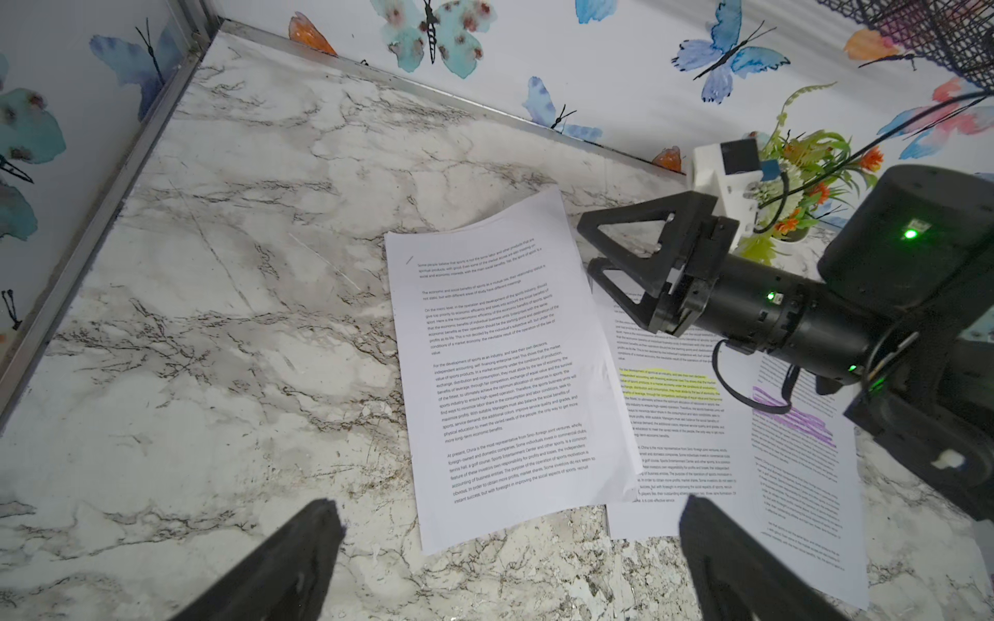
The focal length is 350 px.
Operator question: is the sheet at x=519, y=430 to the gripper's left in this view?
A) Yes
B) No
B) No
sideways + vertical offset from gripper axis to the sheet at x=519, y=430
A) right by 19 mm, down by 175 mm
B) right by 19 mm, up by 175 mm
A) right by 19 mm, down by 175 mm
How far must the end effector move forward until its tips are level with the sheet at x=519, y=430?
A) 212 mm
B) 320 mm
A) 212 mm
